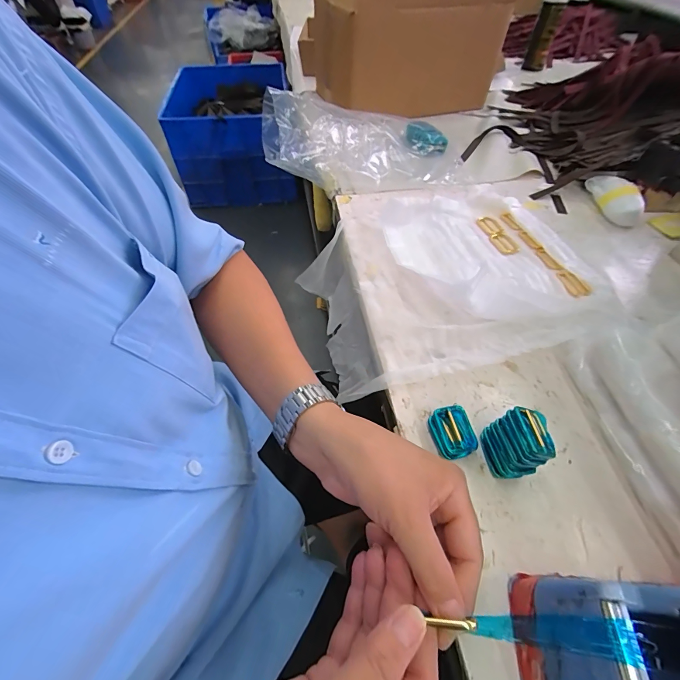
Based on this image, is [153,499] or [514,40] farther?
[514,40]

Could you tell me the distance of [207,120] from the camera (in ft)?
5.387

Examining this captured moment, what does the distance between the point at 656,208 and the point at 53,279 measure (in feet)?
2.640

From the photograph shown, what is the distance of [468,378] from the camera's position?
1.224 feet

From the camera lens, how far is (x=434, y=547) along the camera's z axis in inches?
8.32

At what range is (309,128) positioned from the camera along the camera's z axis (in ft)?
1.883

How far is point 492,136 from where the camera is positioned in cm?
72.8

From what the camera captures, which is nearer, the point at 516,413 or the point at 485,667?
the point at 485,667

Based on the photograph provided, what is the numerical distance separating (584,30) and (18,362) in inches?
68.88

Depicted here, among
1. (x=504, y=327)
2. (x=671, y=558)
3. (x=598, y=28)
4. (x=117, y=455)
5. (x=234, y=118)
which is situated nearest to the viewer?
(x=117, y=455)

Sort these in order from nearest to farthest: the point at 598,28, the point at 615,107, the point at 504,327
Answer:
1. the point at 504,327
2. the point at 615,107
3. the point at 598,28

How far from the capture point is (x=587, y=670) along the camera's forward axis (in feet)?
0.592

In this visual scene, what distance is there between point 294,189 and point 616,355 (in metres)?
1.904

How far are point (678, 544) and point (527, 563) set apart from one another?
0.387ft

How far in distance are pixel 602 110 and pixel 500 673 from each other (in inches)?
40.21

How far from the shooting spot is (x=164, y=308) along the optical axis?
208 millimetres

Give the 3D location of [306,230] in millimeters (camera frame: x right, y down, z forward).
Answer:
(-195, -642, 1990)

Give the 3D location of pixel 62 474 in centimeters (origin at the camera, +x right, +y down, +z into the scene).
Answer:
(-13.3, 6.4, 16.3)

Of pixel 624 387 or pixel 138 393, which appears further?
pixel 624 387

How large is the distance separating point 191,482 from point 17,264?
0.520ft

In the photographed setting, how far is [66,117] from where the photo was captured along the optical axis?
0.186m

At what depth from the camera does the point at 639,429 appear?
0.978ft

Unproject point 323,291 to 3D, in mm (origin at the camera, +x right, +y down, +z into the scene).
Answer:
(-29, -83, 580)
